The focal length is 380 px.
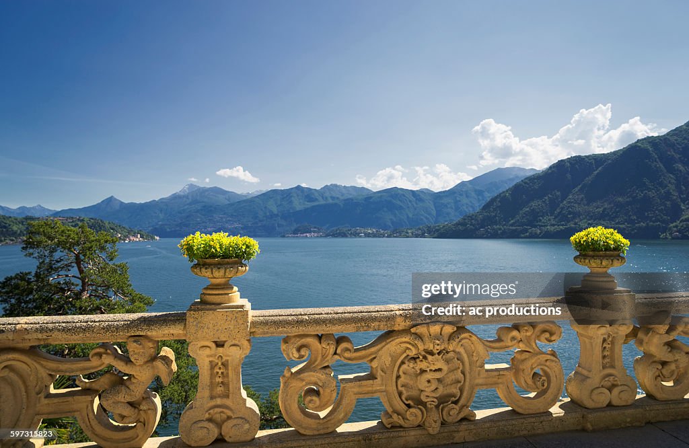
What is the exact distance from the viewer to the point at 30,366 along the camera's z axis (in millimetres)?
3055

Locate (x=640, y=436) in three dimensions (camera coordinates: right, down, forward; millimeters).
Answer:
(2780, 1997, 3574)

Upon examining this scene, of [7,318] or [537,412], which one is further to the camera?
[537,412]

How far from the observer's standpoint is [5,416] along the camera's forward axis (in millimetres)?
3004

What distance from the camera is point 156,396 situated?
3.36 meters

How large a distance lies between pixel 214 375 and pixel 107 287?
18526 mm

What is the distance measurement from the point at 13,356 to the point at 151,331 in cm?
102

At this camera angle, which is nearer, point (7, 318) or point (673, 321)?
point (7, 318)

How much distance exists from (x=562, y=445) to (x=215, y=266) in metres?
3.48

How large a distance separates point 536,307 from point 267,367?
78.1 ft

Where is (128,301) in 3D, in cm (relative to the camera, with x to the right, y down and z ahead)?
(-1084, 387, 1916)

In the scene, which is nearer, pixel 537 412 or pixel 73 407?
pixel 73 407

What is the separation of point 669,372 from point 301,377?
3.77 m

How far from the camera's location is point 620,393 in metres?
3.81

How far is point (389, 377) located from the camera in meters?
3.46

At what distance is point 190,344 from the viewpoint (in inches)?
126

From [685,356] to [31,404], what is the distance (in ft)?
20.0

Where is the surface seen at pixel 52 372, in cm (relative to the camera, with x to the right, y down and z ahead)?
(-241, 123, 314)

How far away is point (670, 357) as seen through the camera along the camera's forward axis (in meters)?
3.86

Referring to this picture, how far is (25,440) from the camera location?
10.0ft

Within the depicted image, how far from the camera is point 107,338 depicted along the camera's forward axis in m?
3.10
